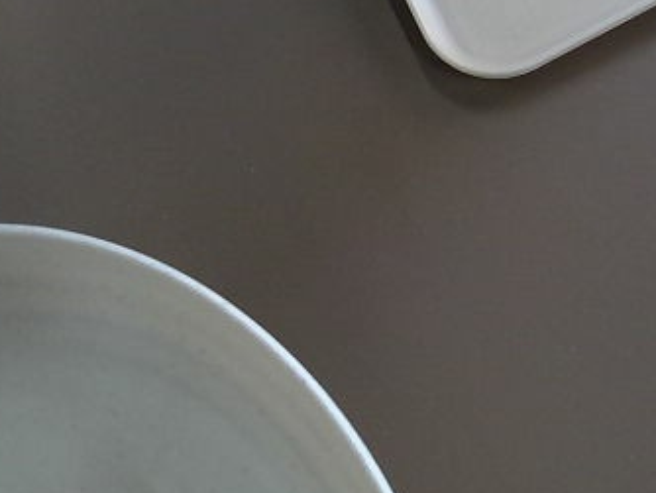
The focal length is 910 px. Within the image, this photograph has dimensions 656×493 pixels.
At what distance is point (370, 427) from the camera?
1.190 feet

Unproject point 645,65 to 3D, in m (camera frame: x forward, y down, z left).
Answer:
(0.355, -0.071, -0.125)

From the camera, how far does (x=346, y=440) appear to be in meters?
0.18

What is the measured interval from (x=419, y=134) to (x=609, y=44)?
0.08m

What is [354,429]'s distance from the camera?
0.36 m

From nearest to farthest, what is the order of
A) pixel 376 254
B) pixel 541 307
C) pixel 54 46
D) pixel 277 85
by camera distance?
1. pixel 541 307
2. pixel 376 254
3. pixel 277 85
4. pixel 54 46

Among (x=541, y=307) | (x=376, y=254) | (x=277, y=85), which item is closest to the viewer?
(x=541, y=307)

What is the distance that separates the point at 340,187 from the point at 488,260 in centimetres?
7.0

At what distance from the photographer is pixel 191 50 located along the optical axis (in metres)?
0.42

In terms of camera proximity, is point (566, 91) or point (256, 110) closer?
point (566, 91)

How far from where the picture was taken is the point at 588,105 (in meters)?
0.36

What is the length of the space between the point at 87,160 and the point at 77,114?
23 mm

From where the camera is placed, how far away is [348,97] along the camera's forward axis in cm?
39.0

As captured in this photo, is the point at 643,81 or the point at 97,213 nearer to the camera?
the point at 643,81

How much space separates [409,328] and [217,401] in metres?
0.19

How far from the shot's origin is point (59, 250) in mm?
189

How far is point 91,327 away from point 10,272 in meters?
0.02

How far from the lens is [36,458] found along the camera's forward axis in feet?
0.65

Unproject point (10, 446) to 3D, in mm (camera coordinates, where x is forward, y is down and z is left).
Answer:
(201, 44, 69)

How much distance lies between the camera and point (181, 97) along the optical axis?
41.4 centimetres

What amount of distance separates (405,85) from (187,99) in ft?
0.33

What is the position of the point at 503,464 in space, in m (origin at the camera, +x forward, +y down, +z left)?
(0.344, 0.084, -0.068)

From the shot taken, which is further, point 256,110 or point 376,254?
point 256,110
